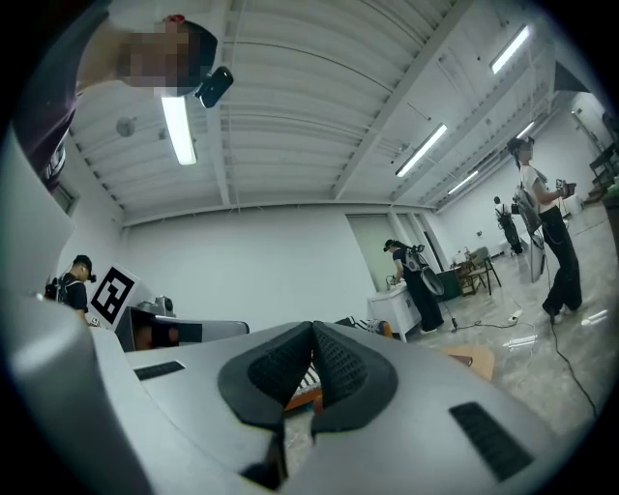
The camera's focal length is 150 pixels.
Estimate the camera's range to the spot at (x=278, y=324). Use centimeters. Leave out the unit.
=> 175
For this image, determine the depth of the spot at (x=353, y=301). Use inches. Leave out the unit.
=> 88
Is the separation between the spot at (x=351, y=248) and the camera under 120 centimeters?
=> nope
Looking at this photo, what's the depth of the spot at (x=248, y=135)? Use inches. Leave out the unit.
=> 54
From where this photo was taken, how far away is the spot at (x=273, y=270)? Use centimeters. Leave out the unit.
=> 202
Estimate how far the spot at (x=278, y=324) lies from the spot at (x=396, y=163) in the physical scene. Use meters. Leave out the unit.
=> 3.51
